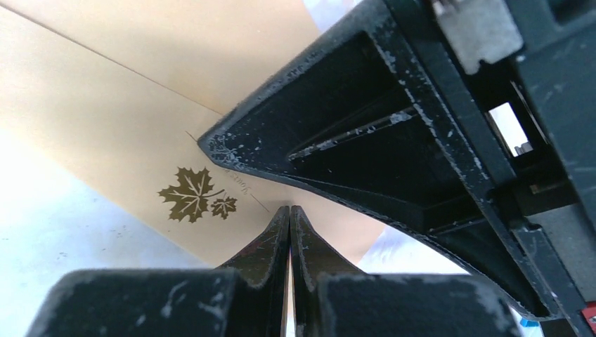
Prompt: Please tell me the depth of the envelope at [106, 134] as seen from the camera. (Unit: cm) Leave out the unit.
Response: 10.4

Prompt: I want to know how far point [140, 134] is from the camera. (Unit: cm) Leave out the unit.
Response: 11.0

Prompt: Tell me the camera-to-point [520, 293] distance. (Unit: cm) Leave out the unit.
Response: 8.6

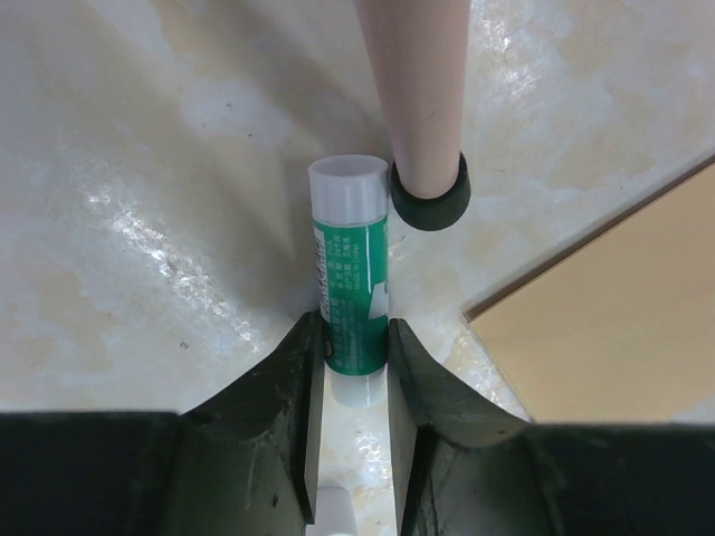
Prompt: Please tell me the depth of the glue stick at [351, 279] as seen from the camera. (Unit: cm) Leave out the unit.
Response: 12.4

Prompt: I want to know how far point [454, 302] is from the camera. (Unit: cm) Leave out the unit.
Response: 15.8

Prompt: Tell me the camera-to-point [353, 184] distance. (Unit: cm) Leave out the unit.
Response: 11.2

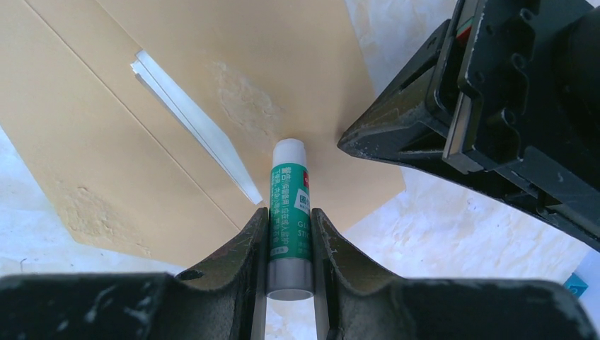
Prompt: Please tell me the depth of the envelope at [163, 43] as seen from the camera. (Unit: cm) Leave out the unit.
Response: 12.5

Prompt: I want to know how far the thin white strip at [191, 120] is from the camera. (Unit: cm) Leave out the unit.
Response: 14.3

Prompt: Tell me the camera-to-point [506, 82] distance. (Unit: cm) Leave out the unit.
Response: 8.7

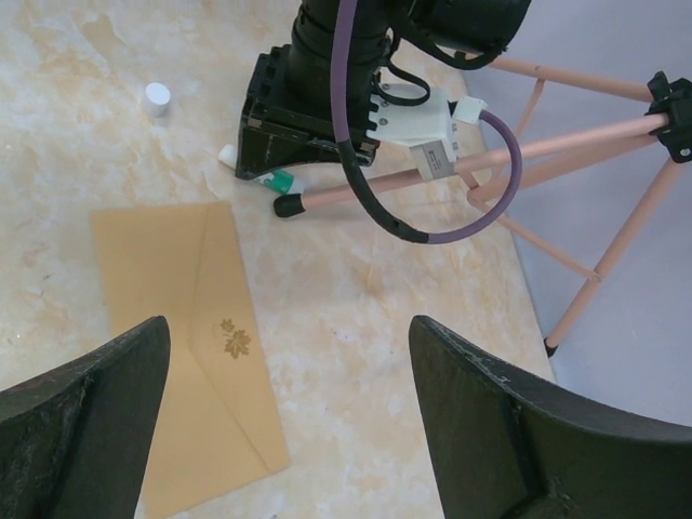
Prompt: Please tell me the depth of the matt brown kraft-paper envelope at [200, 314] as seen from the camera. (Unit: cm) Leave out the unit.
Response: 35.2

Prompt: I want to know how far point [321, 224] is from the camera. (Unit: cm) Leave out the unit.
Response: 44.4

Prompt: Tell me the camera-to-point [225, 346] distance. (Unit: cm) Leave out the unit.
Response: 35.7

